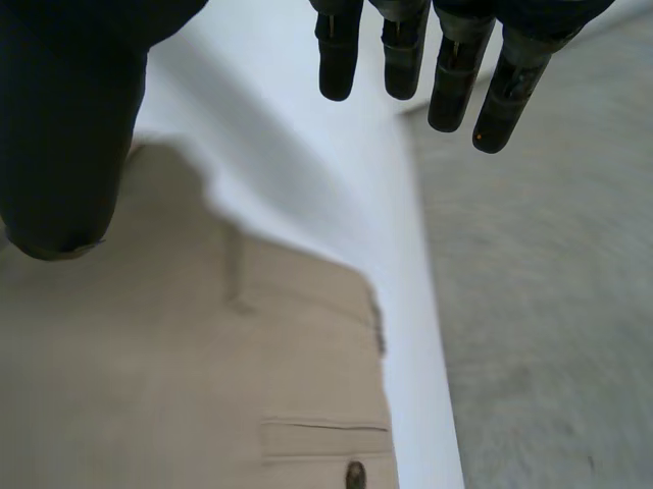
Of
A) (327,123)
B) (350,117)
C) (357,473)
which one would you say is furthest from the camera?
(350,117)

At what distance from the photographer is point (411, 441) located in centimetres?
45.3

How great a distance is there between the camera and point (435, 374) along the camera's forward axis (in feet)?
1.954

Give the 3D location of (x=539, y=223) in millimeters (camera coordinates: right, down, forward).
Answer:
(359, -29, 664)

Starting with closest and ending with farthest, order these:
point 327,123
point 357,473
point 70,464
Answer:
point 70,464
point 357,473
point 327,123

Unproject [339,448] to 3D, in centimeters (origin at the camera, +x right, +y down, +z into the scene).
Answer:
(1.3, 16.6, 32.0)

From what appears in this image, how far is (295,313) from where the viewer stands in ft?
1.052

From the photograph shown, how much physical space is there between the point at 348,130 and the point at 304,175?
185 millimetres

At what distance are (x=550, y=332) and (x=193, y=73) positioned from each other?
58.8 centimetres

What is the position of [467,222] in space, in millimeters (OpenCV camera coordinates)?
(265, -34, 736)

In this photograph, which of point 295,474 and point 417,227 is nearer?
point 295,474

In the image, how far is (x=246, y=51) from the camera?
37.2cm

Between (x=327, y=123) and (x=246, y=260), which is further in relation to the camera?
(x=327, y=123)

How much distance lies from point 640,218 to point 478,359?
31.7cm

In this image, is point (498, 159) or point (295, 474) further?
point (498, 159)

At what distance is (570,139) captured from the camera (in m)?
0.690

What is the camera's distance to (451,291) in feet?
2.302

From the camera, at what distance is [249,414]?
24.7 cm

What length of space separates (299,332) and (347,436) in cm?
10.1

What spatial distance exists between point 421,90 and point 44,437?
86.9 centimetres

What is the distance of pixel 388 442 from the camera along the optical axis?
0.398 metres

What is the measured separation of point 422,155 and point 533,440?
1.818 feet

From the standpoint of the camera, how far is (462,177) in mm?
778
